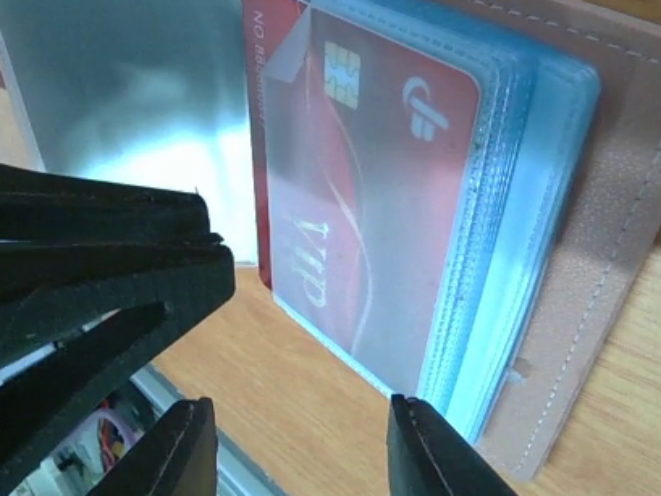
the spot at (448, 151) ↔ the sleeve at (369, 194) distance: 0.024 m.
the spot at (404, 33) depth: 0.097 m.
the spot at (362, 349) to the spot at (84, 207) straight line: 0.073 m.
the spot at (488, 50) to the spot at (404, 33) straight line: 0.014 m.
the spot at (280, 36) to the spot at (530, 92) dist: 0.049 m.
